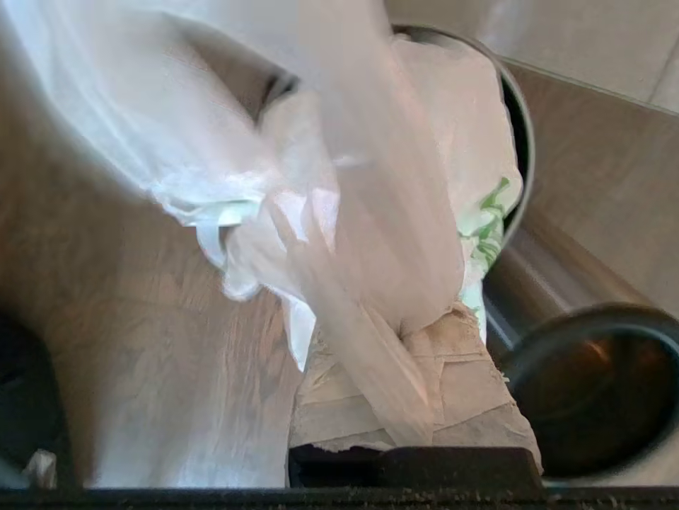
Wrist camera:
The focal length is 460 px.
Operator: Give me the depth of pixel 617,71. Answer in mm. Leave out the unit.
Robot: 637
Operator: Looking at this photo, what's the depth of the bin at pixel 549,297? Answer in mm. Leave out the unit.
Robot: 412
Operator: Taking depth into account, what's the distance between pixel 172,315 and the bin at pixel 549,297? Answer in mm. Leave out the unit.
Robot: 515
Operator: Estimate depth: pixel 677,86. Answer in mm. Leave out the unit.
Robot: 661
Operator: what depth is pixel 67,443 at
Answer in mm. Leave out the unit.
Robot: 693
Operator: Depth reading at pixel 665,278? Answer in mm. Leave out the unit.
Robot: 782
Operator: Is pixel 637,83 less than 1000 millimetres out from the lens?
Robot: Yes
